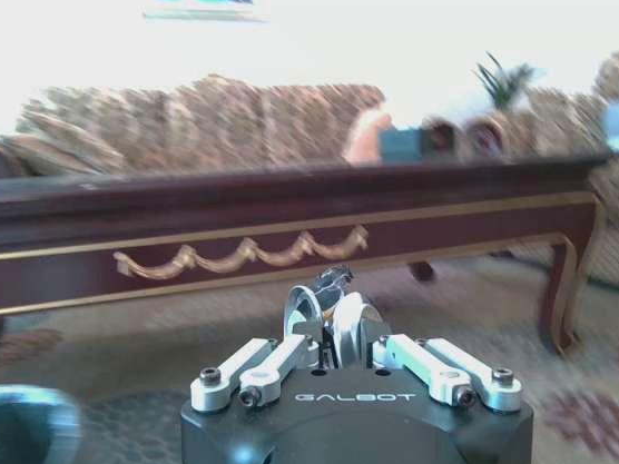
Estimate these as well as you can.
**Question:** From the surface at (143, 337), how far is the surface at (48, 119)? Reply in plain English.
**Answer:** Best guess: 1.11 meters.

**Question:** Is the camera more than 0.8 meters away from the surface at (48, 119)? Answer yes or no.
**Answer:** Yes.

**Question:** how far is it the surface at (33, 75) to the surface at (160, 211)
Reply in plain English.
**Answer:** Somewhere around 2.33 meters.

**Question:** Find the distance between the surface at (178, 134) and the camera. Reply in plain English.
**Answer:** 2.42 meters or so.

